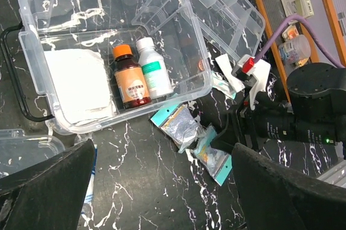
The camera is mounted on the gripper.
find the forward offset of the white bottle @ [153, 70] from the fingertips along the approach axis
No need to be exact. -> 9 inches
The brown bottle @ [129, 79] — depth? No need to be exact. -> 14 inches
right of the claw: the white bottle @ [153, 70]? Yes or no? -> No
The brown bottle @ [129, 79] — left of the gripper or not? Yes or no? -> Yes
